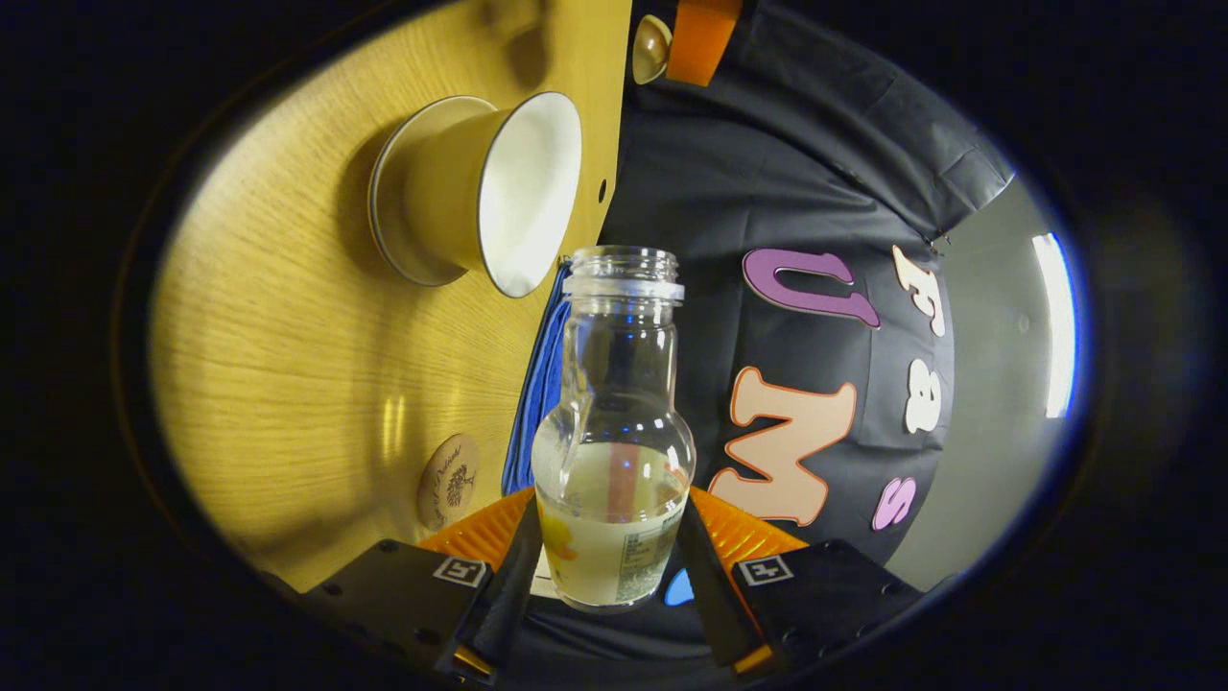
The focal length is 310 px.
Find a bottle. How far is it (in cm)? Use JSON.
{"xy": [614, 451], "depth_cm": 9.2}
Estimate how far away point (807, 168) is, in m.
0.671
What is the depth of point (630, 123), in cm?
71.5
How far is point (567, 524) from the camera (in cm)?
9.3
